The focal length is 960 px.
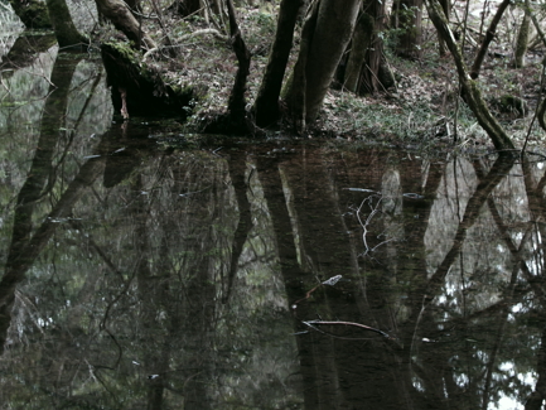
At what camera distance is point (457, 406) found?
454 centimetres

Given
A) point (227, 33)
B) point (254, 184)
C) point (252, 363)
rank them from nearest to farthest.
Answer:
1. point (252, 363)
2. point (254, 184)
3. point (227, 33)

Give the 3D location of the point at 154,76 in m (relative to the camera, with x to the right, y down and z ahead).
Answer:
(-1.34, -1.45, 10.76)

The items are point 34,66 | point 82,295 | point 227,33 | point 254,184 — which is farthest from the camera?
point 34,66

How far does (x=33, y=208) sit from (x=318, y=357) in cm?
353

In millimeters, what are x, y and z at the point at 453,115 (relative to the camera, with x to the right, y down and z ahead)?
(1918, -955, 10176)

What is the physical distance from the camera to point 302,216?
758 cm

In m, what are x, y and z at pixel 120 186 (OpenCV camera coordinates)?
(-1.35, -0.17, 8.48)

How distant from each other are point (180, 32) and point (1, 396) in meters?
7.00

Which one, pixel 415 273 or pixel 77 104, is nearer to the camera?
pixel 415 273

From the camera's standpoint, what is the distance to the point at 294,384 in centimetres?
471

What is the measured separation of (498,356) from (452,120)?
5.49 m

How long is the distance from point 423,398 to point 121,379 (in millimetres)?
1448

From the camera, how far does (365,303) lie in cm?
575

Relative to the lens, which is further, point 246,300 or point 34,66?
point 34,66

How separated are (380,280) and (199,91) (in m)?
5.24

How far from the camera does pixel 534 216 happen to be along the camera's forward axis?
7.85m

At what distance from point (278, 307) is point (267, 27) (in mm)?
5925

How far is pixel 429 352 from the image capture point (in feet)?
16.8

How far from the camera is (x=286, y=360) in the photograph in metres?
4.98

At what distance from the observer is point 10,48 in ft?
56.1

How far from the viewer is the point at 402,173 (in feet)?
30.0
